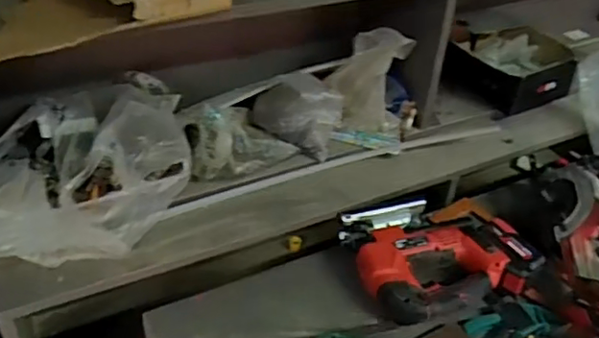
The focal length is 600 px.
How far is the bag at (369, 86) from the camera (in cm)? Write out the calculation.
Opposite edges: (378, 27), (378, 132)
Actual span ~ 20.1 cm
Span in the image = 132 - 27 = 105 px
Distance from the camera = focal length * actual span / span in the image = 600 * 20.1 / 105 = 114.9 cm
